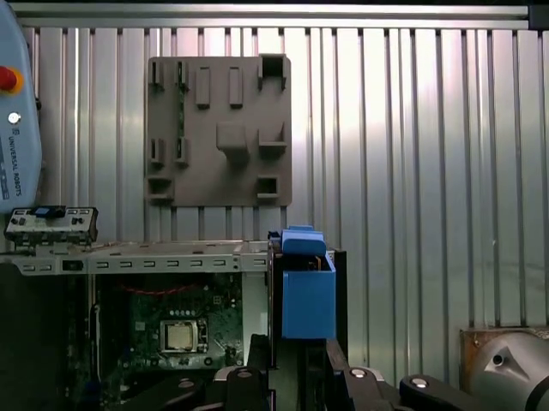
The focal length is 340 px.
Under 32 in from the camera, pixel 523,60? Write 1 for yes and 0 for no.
1
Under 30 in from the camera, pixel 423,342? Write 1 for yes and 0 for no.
1
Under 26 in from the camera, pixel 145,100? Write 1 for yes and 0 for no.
1
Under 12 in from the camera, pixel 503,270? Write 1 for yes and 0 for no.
0
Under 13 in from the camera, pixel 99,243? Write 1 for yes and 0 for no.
0
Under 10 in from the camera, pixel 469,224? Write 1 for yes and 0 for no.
0
